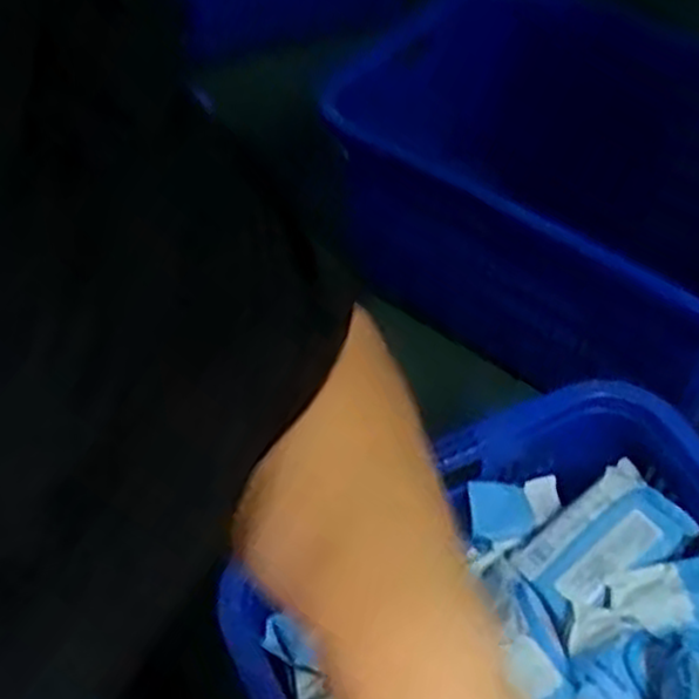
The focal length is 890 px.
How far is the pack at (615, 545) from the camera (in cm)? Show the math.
Opposite edges: (543, 604), (683, 509)
True size ~ 17.0 cm
Size in pixels = sqrt((683 - 543)**2 + (604 - 509)**2) = 169 px
Depth = focal length * true size / size in pixels = 890 * 17.0 / 169 = 89.5 cm
